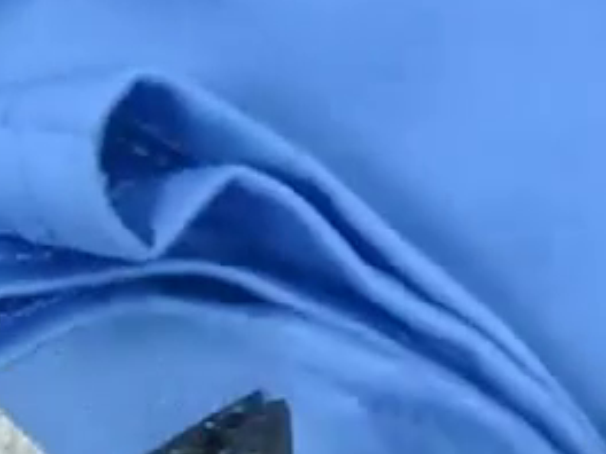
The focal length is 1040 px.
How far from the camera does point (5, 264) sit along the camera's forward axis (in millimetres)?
131

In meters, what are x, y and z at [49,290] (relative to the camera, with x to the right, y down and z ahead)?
(-0.032, 0.008, 0.132)

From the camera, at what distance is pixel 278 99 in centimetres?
13.7

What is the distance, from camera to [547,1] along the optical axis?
134 millimetres

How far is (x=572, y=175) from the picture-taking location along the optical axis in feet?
0.450

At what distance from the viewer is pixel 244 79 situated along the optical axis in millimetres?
138

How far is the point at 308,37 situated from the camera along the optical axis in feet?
0.447

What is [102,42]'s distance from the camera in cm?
14.1

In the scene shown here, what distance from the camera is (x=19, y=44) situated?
0.141 metres

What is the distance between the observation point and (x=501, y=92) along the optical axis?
0.136m
